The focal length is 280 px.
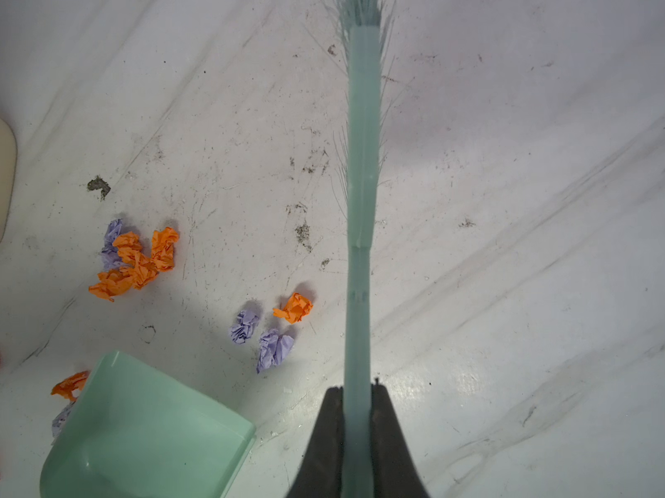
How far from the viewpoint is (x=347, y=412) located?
0.081 m

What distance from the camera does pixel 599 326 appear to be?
0.726 ft

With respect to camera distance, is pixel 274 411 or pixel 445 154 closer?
pixel 445 154

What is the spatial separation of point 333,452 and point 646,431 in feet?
1.035

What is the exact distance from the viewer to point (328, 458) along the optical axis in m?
0.066

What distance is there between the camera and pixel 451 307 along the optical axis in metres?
0.252

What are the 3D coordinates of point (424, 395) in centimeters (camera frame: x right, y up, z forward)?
(8.8, -12.9, 26.2)

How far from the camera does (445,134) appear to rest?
0.245 m

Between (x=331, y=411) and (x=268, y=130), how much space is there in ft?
0.883

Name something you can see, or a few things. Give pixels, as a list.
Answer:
- mint-green bristle brush [361,172]

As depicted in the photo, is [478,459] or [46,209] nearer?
[478,459]

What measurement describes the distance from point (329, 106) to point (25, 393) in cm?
50.4

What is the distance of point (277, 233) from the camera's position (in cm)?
29.2

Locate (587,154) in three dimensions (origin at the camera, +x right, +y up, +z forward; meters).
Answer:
(0.215, 0.075, 0.217)

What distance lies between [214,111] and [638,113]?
0.387 metres

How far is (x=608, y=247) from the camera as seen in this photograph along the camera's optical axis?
21.7 cm

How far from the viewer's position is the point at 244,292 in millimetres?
306
